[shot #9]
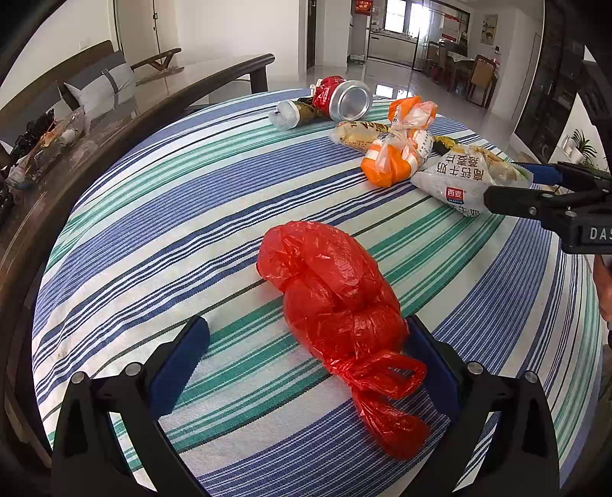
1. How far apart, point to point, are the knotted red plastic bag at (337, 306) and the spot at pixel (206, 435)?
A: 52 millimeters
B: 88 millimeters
B
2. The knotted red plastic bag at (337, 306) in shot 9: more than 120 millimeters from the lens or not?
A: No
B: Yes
A
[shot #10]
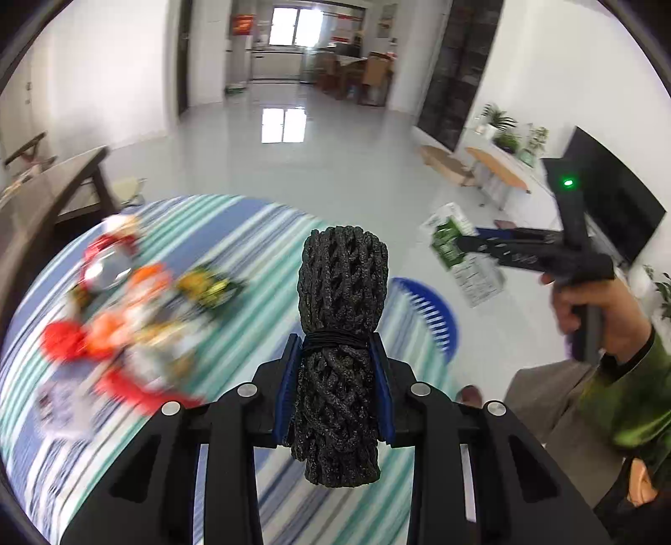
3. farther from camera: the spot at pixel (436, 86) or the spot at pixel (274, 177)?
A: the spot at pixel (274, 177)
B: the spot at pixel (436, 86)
B
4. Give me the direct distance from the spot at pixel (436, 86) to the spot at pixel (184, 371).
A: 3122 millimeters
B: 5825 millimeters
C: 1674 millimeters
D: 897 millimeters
A
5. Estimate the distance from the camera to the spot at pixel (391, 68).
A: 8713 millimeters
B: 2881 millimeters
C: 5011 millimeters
B
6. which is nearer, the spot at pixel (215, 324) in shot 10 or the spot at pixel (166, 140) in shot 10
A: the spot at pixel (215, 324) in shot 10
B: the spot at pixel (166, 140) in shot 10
A
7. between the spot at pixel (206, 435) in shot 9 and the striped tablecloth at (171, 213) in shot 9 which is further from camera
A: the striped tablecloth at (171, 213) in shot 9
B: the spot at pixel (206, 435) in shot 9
A
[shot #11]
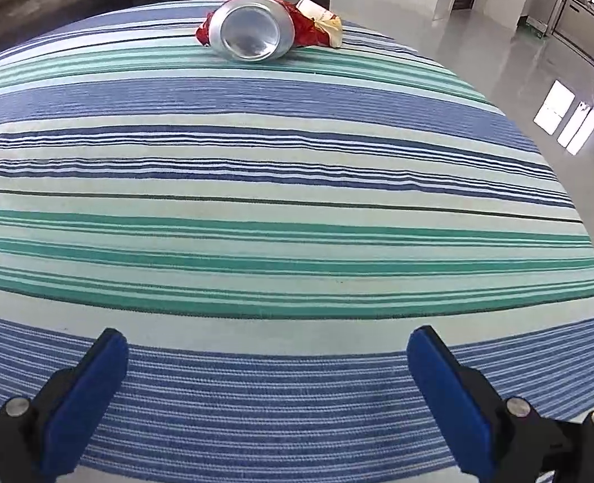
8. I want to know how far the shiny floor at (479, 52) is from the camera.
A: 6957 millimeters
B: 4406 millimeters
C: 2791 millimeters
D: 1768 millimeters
D
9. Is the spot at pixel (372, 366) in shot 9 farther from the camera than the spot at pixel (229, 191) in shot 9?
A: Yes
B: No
B
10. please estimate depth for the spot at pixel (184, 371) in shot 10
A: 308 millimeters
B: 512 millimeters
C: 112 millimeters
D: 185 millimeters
D
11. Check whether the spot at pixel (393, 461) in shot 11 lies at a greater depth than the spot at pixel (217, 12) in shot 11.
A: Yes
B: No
B
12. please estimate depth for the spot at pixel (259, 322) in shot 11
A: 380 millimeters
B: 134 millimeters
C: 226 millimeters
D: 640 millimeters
B
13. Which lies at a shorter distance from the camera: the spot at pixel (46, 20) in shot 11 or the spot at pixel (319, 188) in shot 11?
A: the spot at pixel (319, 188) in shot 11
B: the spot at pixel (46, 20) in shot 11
A
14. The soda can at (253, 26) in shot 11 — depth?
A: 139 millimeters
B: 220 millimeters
B
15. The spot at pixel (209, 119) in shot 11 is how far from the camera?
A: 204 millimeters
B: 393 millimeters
A
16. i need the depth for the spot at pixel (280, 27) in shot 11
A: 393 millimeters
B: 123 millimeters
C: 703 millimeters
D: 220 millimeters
D
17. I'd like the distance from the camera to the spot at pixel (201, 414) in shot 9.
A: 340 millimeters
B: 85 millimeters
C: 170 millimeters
B
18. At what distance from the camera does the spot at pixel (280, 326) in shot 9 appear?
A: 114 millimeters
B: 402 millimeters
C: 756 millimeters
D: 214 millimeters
A
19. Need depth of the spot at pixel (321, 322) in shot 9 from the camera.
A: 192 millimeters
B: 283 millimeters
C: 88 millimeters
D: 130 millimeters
C
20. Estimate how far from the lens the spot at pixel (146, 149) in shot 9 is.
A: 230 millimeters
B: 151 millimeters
A
